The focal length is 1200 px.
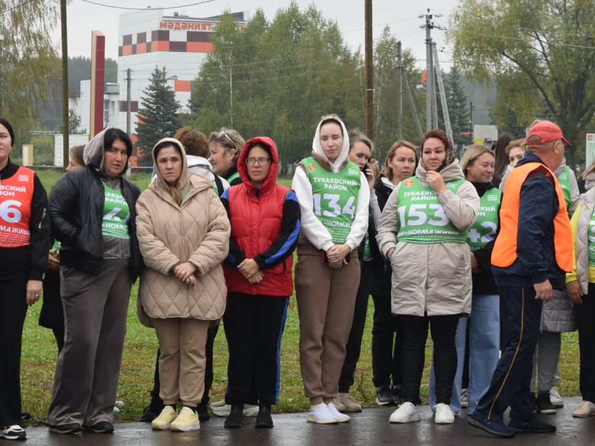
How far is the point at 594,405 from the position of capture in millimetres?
9488

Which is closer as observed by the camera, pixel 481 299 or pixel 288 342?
pixel 481 299

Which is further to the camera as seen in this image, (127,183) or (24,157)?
(24,157)

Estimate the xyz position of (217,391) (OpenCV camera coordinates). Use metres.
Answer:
(-0.70, 1.48, 10.47)

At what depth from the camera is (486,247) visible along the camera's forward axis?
30.0 feet

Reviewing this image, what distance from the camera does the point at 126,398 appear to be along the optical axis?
32.4 feet

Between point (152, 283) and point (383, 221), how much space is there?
189 cm

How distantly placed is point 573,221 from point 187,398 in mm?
3404

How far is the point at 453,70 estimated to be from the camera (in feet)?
240

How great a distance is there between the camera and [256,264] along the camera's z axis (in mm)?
8600

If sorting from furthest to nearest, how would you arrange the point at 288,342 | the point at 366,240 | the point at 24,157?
the point at 24,157 > the point at 288,342 > the point at 366,240

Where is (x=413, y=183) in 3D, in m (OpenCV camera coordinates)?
(0.88, -0.30, 9.04)

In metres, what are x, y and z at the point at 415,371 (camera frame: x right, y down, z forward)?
(0.87, 1.10, 8.89)

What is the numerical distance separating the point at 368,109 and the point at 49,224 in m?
22.8

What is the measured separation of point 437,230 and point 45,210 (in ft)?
9.38

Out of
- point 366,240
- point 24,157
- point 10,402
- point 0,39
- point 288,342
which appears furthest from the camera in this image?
point 24,157

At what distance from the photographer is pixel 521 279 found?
843 centimetres

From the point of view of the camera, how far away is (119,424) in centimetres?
880

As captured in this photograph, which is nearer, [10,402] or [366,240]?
[10,402]

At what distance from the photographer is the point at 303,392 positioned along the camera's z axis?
33.8ft

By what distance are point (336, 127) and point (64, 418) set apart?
2913 mm

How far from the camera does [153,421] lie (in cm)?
865

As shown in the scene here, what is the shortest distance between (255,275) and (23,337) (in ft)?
22.3
